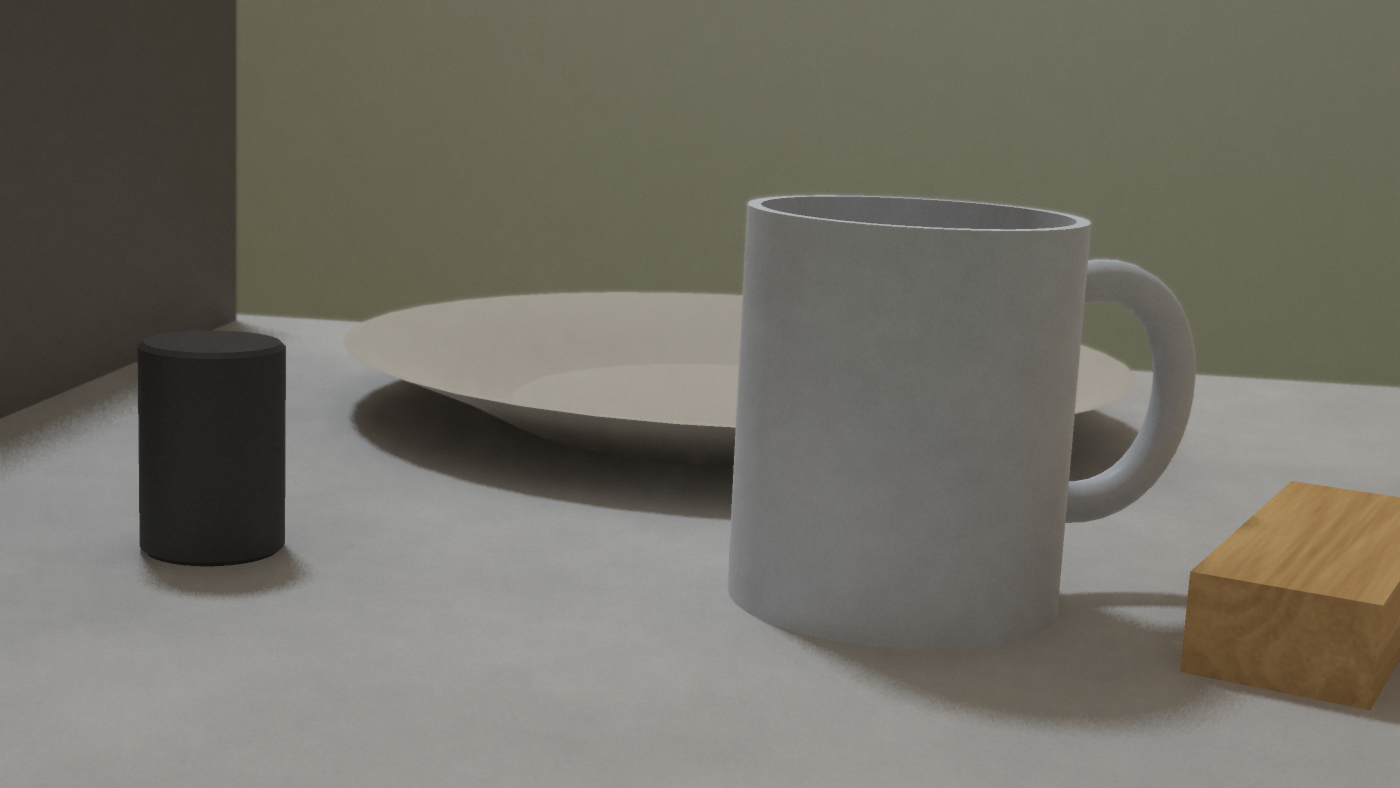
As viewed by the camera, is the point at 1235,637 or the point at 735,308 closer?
the point at 1235,637

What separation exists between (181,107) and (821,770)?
467 millimetres

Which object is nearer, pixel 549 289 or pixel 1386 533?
pixel 1386 533

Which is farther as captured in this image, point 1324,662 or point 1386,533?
point 1386,533

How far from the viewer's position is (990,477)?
15.46 inches

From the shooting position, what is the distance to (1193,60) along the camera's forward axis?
2.972m

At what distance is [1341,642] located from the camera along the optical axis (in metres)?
0.373

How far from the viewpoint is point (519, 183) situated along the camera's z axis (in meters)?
3.357

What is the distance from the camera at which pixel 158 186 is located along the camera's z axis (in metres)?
0.687

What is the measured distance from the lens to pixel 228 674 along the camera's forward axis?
362 mm

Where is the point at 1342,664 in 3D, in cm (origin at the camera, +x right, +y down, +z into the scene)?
(12.9, 5.4, 37.4)

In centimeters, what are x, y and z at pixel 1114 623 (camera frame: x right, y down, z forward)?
(9.4, 5.2, 42.2)

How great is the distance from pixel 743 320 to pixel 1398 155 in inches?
107.63

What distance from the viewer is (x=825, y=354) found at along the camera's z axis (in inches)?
15.39

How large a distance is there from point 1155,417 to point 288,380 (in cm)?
33.0

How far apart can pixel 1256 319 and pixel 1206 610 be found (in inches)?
108.11

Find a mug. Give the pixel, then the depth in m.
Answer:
(926, 415), 0.387 m

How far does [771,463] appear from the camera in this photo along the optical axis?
405 millimetres
